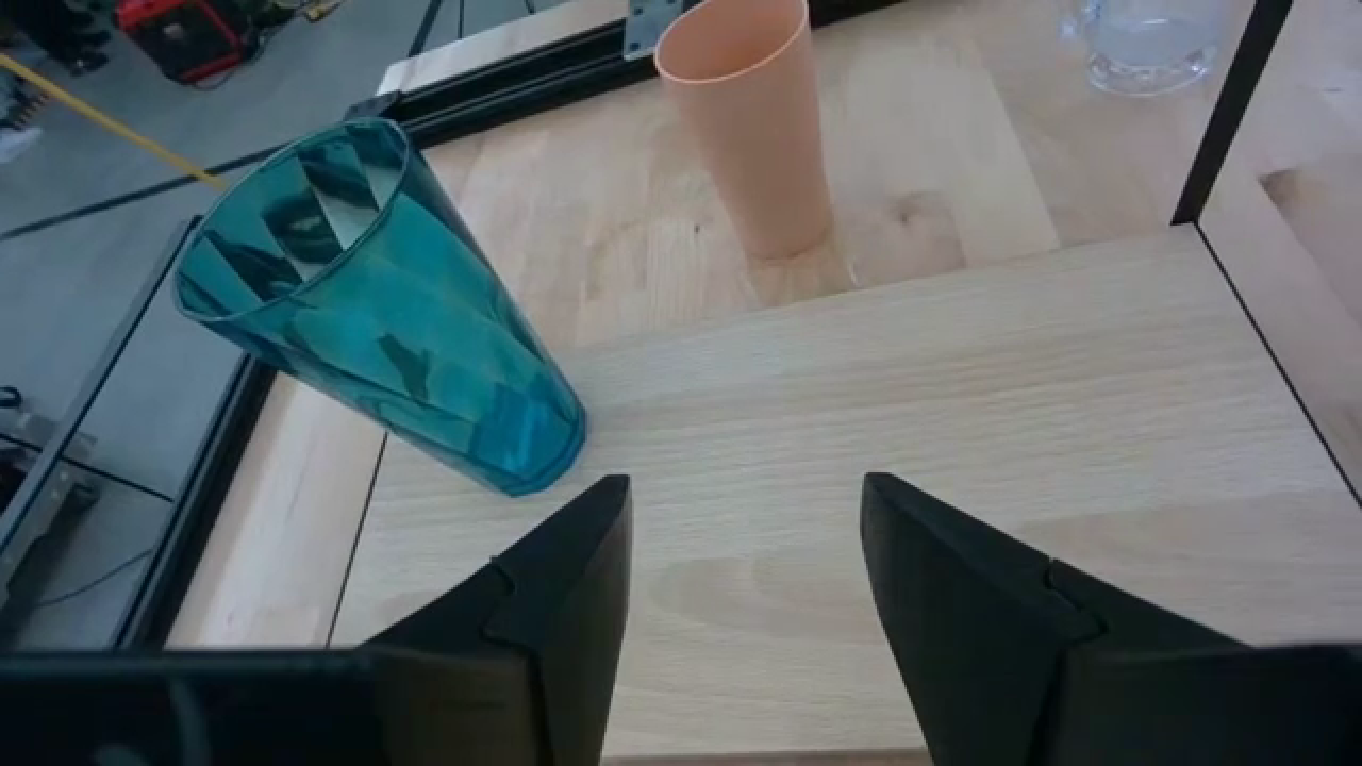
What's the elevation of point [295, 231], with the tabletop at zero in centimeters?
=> 13.5 cm
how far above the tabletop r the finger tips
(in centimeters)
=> 15.8 cm
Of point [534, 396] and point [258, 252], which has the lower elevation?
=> point [534, 396]
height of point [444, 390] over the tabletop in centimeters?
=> 8.8 cm
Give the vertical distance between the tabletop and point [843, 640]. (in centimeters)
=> 0.0 cm
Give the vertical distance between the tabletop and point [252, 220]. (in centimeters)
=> 14.7 cm
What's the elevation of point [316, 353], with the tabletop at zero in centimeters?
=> 13.2 cm
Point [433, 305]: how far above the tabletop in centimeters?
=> 12.0 cm
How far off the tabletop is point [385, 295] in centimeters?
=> 13.6 cm
